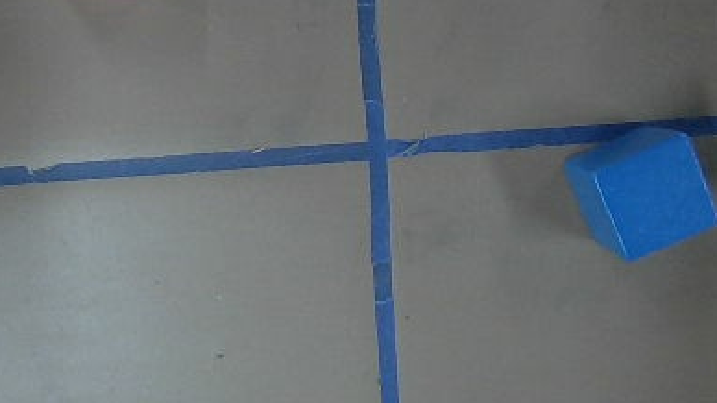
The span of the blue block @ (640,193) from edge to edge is 62 mm.
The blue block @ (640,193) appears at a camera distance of 411 mm.
